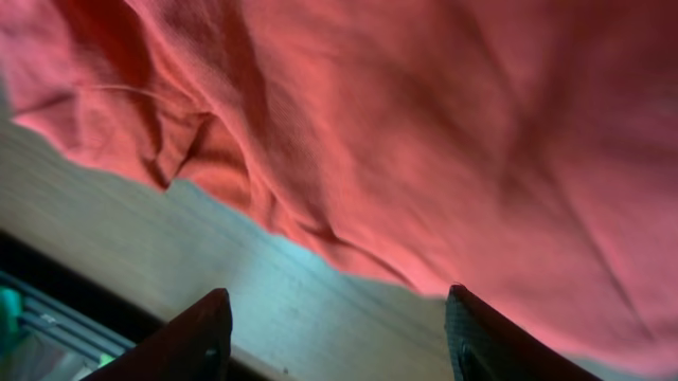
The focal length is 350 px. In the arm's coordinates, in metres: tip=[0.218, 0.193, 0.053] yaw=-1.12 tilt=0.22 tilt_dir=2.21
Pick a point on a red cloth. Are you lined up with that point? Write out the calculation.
Red cloth: pixel (436, 135)
Spot straight below the gripper: (368, 203)
Error right in the picture ≈ 0.026 m
Error up in the picture ≈ 0.032 m
Picture right, in the arm's axes = (cos(yaw), sin(yaw)) = (cos(-1.12), sin(-1.12)) = (0.436, -0.900)
Picture up, in the arm's axes = (-sin(yaw), cos(yaw)) = (0.900, 0.436)
Move = error right × picture right + error up × picture up = 0.026 × (0.436, -0.900) + 0.032 × (0.900, 0.436) = (0.040, -0.009) m
New position = tip + move = (0.218, 0.193) + (0.040, -0.009) = (0.258, 0.184) m
Length of the move = √(0.040² + (-0.009)²) = 0.041 m
Lined up (within 0.02 m)? 0.041 ≥ 0.02, so no
